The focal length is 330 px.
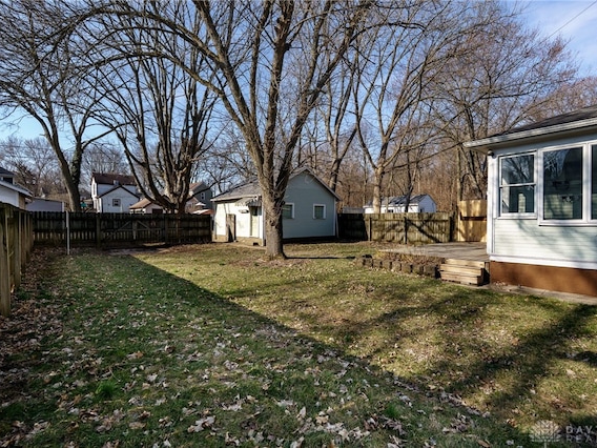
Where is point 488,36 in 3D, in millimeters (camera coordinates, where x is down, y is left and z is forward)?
(-8572, -8685, 14836)

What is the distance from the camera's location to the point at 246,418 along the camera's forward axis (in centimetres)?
278

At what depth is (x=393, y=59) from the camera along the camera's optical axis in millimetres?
19990

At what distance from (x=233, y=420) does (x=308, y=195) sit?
59.6 feet

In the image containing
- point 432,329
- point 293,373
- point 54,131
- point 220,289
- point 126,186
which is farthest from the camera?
point 126,186

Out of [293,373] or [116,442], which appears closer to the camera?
[116,442]

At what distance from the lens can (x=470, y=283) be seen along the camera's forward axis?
24.3 feet

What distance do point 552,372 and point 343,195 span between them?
138 ft

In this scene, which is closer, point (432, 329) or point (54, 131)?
point (432, 329)

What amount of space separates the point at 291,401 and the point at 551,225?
641 cm

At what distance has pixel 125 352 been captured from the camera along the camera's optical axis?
4058 mm

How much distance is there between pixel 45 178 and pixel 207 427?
6369 cm

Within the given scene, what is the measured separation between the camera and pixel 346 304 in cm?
608

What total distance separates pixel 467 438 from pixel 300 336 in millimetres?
2497

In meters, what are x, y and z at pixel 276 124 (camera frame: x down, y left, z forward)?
(-3.26, 0.69, 10.91)

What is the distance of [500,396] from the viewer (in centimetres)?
307

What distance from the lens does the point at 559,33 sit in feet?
50.5

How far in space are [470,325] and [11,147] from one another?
50.6 m

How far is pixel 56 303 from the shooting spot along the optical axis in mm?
6227

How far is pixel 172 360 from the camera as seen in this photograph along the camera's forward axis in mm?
3879

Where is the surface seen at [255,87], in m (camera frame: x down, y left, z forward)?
(-4.49, 1.39, 11.00)

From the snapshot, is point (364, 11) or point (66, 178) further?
point (66, 178)

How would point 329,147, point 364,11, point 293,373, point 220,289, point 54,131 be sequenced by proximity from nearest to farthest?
point 293,373, point 220,289, point 364,11, point 54,131, point 329,147
